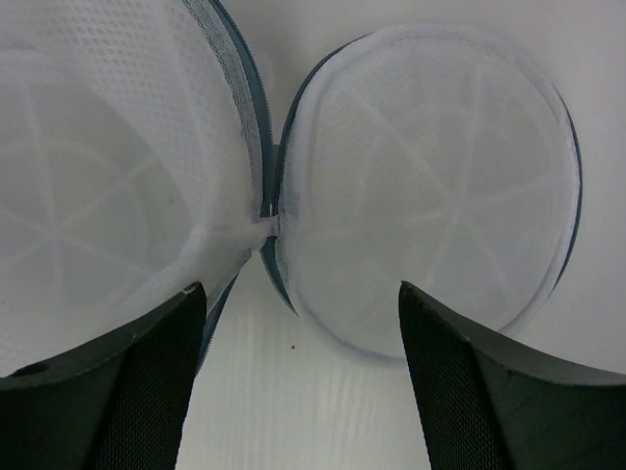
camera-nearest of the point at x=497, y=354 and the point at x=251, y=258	point at x=497, y=354
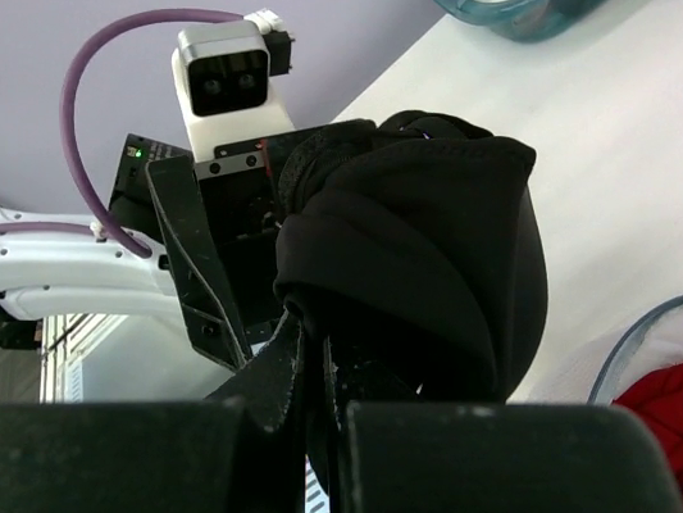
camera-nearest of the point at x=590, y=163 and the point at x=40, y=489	point at x=40, y=489
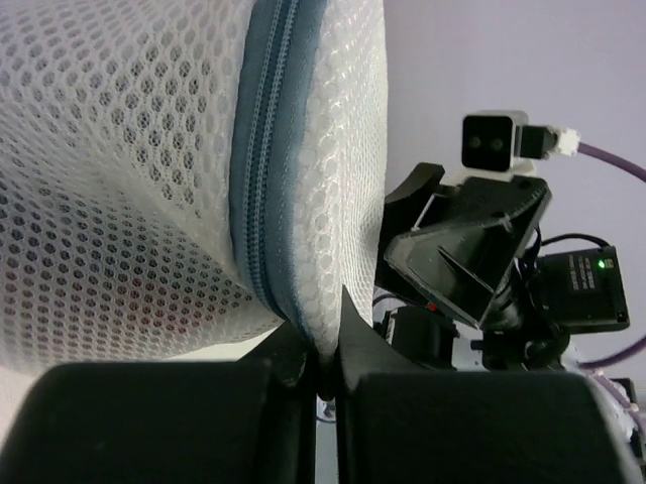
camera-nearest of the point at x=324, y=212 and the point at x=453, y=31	point at x=324, y=212
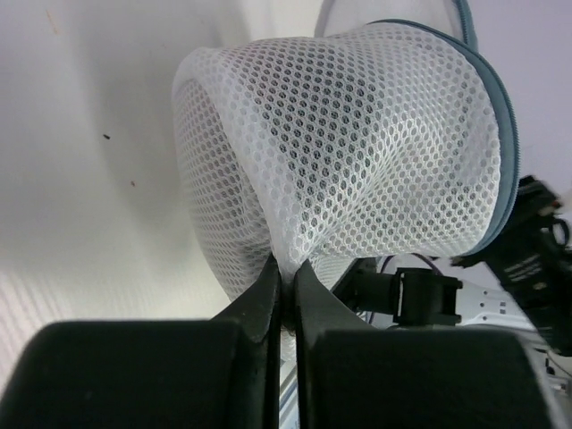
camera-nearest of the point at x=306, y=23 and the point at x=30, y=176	point at x=30, y=176
